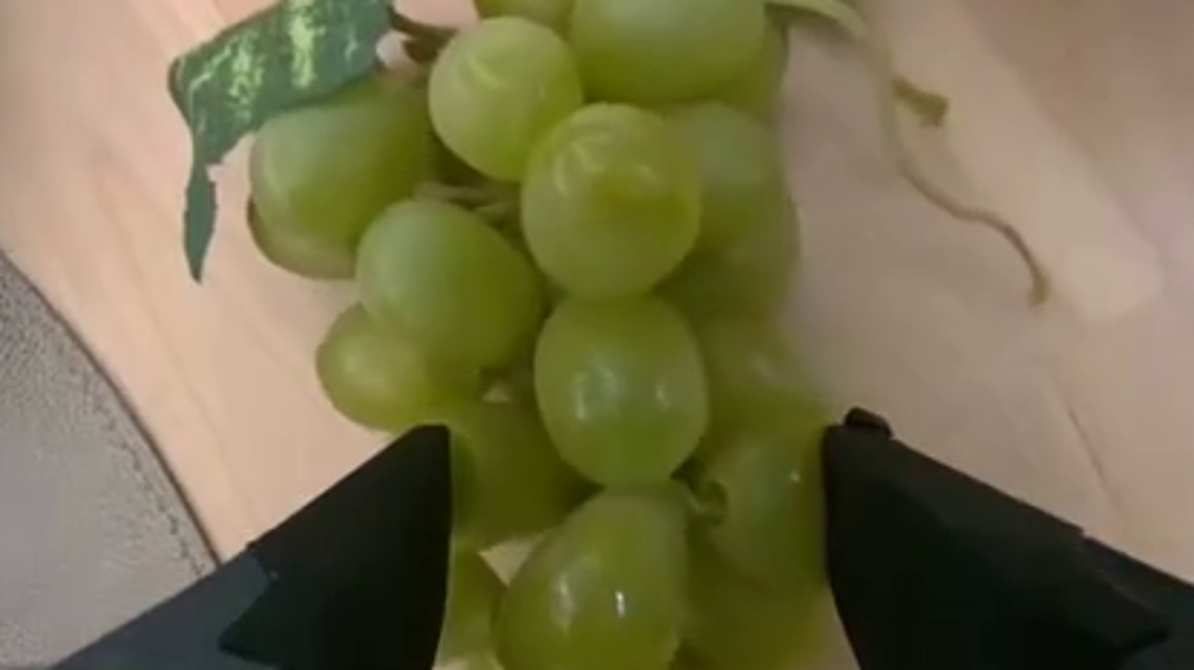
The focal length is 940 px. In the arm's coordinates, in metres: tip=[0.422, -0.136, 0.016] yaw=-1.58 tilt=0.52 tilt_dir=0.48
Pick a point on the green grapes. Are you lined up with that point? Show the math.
Green grapes: pixel (605, 340)
Spot straight below the gripper: (648, 462)
Gap right in the picture ≈ -0.001 m
Gap up in the picture ≈ 0.014 m
Picture right, in the arm's axes = (cos(yaw), sin(yaw)) = (cos(-1.58), sin(-1.58)) = (-0.009, -1.000)
Picture up, in the arm's axes = (-sin(yaw), cos(yaw)) = (1.000, -0.009)
Move = gap right · picture right + gap up · picture up = -0.001 · (-0.009, -1.000) + 0.014 · (1.000, -0.009) = (0.014, 0.001) m
Goal = tip + move = (0.422, -0.136) + (0.014, 0.001) = (0.436, -0.135) m
Distance to move = √(0.014² + 0.001²) = 0.014 m
Lined up (within 0.02 m)? 0.014 < 0.02, so yes
